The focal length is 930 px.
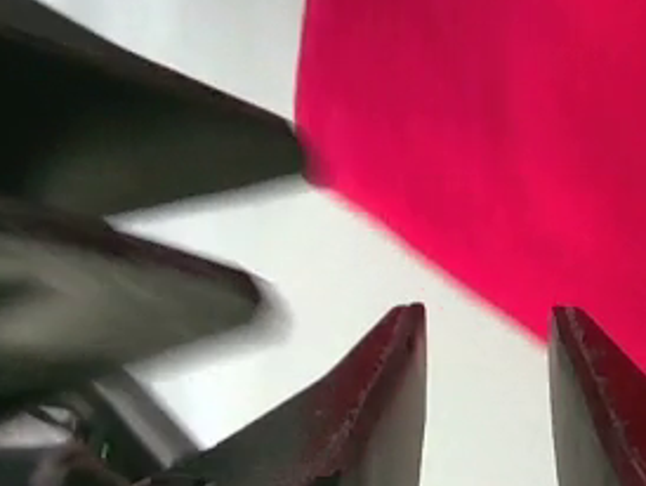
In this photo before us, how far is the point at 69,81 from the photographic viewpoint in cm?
19.4

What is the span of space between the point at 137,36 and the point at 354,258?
167 millimetres

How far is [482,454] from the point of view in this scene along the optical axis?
0.288m

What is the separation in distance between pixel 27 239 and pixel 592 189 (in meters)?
0.117

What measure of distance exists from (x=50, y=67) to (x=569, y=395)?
0.126 meters

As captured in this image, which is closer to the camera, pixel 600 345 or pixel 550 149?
pixel 600 345

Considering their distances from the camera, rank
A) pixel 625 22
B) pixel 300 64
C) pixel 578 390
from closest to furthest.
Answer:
pixel 578 390
pixel 625 22
pixel 300 64

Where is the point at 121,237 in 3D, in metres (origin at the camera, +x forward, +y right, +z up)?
(0.165, -0.033, 0.001)

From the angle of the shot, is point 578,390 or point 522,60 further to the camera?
point 522,60

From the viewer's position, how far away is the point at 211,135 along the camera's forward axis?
201 mm

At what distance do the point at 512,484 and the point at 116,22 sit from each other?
0.910 ft

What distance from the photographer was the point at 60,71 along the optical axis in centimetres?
19.3

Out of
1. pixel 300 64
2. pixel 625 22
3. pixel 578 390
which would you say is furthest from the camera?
pixel 300 64

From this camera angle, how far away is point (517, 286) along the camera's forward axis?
9.31 inches

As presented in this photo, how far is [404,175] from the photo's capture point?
261mm

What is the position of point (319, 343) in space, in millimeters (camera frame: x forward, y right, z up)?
(358, 0, -38)

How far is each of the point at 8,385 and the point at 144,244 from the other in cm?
3.9

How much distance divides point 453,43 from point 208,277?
0.098 metres

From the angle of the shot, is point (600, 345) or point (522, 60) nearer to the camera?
point (600, 345)

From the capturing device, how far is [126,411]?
0.583 meters

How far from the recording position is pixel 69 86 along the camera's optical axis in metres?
0.195

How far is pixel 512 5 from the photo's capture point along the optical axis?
20.6 centimetres

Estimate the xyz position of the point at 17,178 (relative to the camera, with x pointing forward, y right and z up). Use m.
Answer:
(0.212, -0.064, 0.014)
